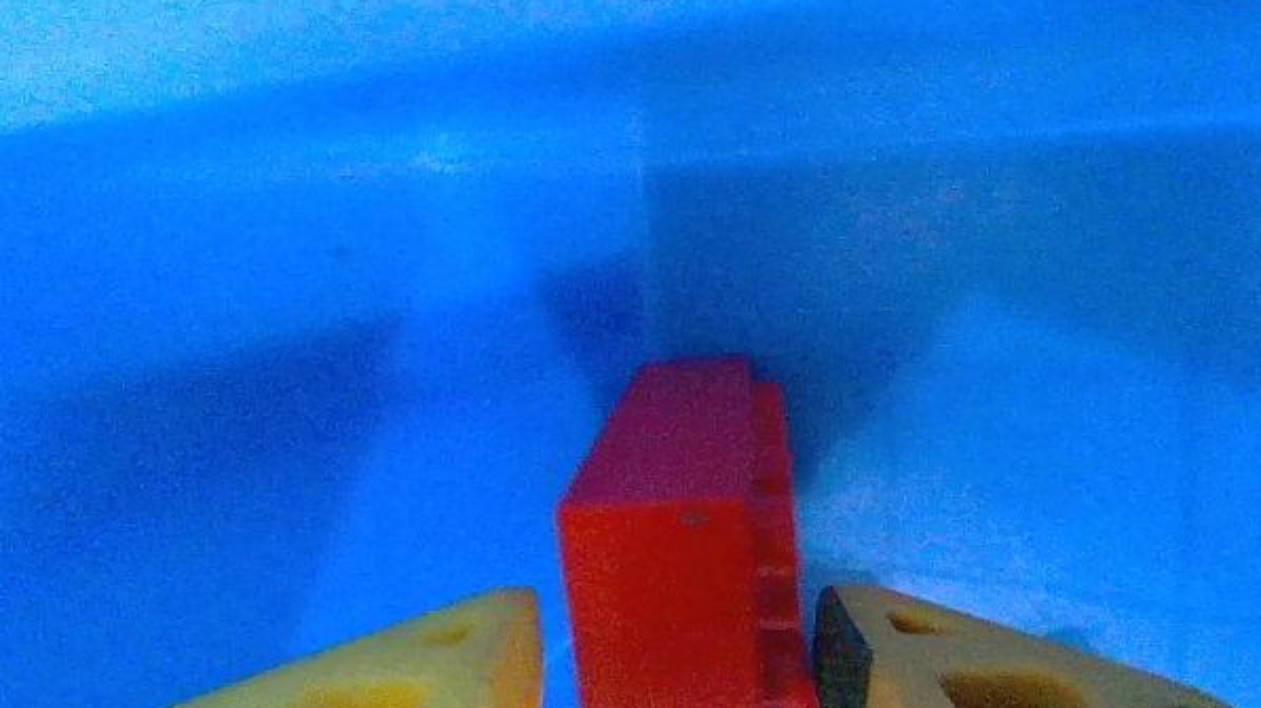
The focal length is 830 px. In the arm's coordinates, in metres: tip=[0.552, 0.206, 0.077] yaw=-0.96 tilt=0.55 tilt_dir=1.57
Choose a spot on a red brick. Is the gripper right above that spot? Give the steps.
Red brick: pixel (666, 592)
Going straight down, the gripper lands at: (679, 630)
Offset right in the picture ≈ 0.003 m
Offset up in the picture ≈ 0.010 m
Picture right, in the arm's axes = (cos(yaw), sin(yaw)) = (cos(-0.96), sin(-0.96)) = (0.574, -0.819)
Picture up, in the arm's axes = (-sin(yaw), cos(yaw)) = (0.819, 0.574)
Move = offset right · picture right + offset up · picture up = 0.003 · (0.574, -0.819) + 0.010 · (0.819, 0.574) = (0.010, 0.003) m
Target = tip + move = (0.552, 0.206) + (0.010, 0.003) = (0.562, 0.209) m
Length of the move = √(0.010² + 0.003²) = 0.010 m
Lined up (within 0.02 m)? 0.010 < 0.02, so yes
